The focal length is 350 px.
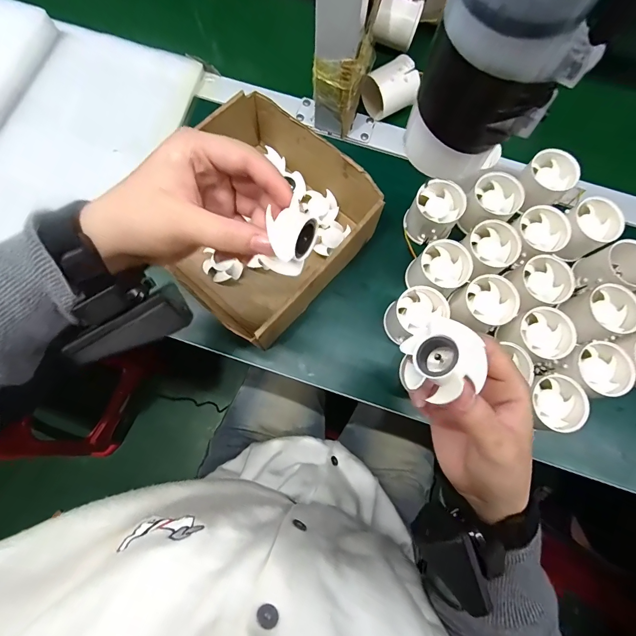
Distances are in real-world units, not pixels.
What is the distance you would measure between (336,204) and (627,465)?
411 millimetres

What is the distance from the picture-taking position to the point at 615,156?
126.9cm

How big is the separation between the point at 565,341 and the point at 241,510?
1.106 feet

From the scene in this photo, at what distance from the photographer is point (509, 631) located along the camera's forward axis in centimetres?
25.1

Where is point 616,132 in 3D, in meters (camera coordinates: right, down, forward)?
(1.055, -0.656, 1.228)

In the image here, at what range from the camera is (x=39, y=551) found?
20.1 cm

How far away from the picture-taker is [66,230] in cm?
19.5

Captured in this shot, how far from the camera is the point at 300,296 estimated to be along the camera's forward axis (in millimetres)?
318

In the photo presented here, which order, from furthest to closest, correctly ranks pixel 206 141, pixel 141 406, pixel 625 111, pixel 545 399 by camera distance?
pixel 625 111
pixel 141 406
pixel 545 399
pixel 206 141

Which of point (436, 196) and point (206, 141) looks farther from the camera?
point (436, 196)

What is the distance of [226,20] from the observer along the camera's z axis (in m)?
0.802

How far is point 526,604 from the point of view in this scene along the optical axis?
24.7 centimetres

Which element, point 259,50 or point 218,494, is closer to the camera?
point 218,494

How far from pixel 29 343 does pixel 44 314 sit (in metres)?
0.028

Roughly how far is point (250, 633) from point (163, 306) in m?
0.191

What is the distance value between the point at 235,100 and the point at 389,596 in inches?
17.63

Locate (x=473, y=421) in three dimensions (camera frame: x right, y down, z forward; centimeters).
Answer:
(8.3, 5.5, 18.5)

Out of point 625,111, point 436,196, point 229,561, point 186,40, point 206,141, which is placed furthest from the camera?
point 625,111

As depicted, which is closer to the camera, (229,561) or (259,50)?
(229,561)

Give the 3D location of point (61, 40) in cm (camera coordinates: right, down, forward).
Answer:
(-32.5, -35.1, 44.0)

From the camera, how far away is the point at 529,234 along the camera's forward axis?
0.374 metres

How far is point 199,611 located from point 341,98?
0.448 metres

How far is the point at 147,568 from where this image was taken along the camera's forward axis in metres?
0.203
